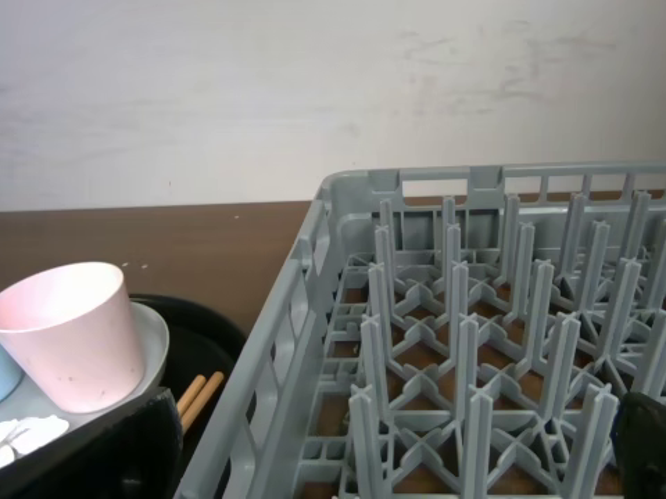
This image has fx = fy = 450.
which way from the jaws is the pink cup in the image, right or left?
Left
with the gripper stationary, does the pale round plate at column 25, row 404 need to move left to line up with it?
Nope
